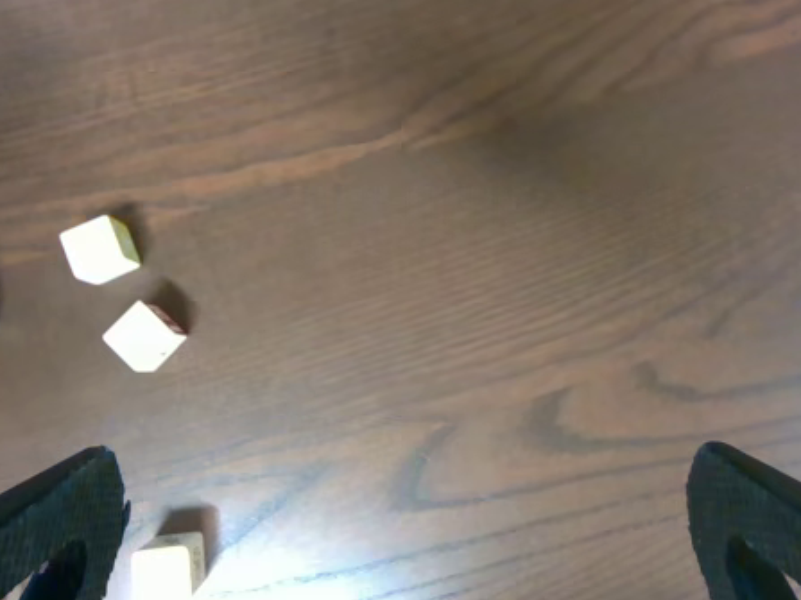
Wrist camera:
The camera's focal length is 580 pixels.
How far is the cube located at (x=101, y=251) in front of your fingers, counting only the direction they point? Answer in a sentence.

Along where the gripper points, the separation between its tips and the cube located at (x=101, y=251) is 249 mm.

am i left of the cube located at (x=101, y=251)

No

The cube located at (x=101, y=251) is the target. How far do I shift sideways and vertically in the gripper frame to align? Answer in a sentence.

Aligning the claw with the cube located at (x=101, y=251) in the gripper frame takes 178 mm left and 59 mm down.

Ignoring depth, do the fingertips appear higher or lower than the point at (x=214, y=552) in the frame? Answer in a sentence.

In the frame, the fingertips appear higher than the point at (x=214, y=552).

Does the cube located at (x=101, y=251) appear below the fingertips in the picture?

No.

